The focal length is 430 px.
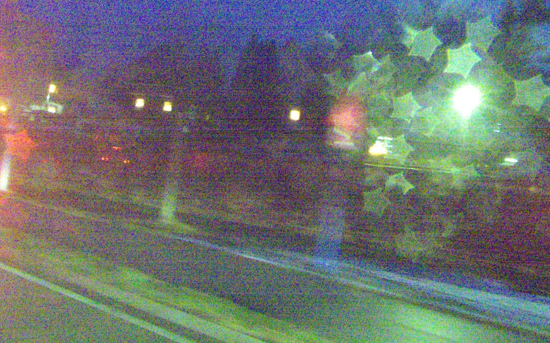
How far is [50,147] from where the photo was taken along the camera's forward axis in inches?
769

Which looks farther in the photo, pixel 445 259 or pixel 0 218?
pixel 445 259

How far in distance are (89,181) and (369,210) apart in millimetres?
12196

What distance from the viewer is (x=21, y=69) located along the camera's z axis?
1236 centimetres

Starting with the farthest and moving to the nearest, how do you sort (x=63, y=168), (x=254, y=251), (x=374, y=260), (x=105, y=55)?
(x=63, y=168) > (x=374, y=260) > (x=105, y=55) > (x=254, y=251)

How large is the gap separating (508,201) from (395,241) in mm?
3885

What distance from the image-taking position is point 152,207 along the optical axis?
17636mm

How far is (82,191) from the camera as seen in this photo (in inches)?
734

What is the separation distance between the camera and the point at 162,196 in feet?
58.4

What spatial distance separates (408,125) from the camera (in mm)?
40090

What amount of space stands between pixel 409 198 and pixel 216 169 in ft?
24.6

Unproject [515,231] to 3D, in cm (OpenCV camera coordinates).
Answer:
(794, 191, 1464)

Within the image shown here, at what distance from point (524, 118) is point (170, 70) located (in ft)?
89.9

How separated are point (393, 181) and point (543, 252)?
507cm

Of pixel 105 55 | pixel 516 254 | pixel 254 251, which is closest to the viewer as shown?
pixel 254 251

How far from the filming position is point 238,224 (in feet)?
53.7

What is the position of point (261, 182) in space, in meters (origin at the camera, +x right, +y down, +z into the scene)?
(-0.54, 0.42, 16.85)

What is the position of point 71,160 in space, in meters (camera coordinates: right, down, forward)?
(-9.41, -0.51, 19.05)

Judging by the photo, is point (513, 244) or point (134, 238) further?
point (513, 244)

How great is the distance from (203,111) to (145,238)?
4.05 meters

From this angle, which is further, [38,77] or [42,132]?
[42,132]

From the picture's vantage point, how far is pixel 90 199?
1682 cm

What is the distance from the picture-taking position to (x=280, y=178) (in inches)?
660
